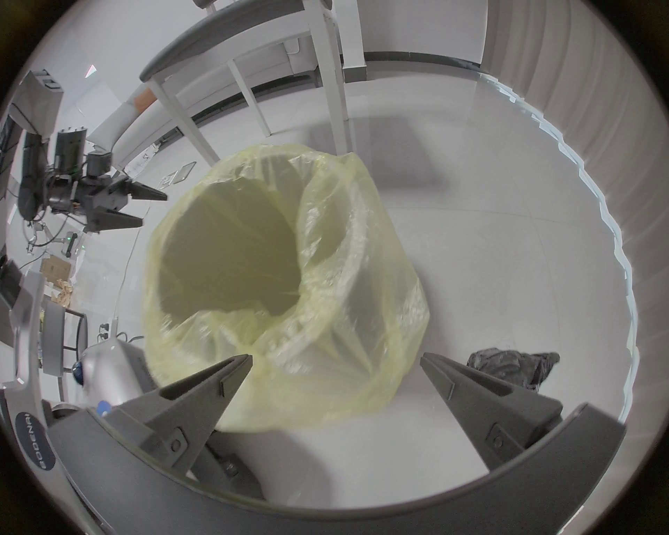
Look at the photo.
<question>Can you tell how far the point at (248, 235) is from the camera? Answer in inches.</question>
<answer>approx. 9.1 in</answer>
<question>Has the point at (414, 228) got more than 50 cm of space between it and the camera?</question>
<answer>nope</answer>
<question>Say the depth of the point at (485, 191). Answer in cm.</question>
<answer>approx. 37.1 cm</answer>
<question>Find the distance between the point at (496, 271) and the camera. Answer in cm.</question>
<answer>approx. 30.2 cm</answer>
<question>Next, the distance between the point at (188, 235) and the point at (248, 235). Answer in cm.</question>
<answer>approx. 8.0 cm</answer>
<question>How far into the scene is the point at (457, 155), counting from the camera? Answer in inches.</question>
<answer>approx. 16.9 in</answer>
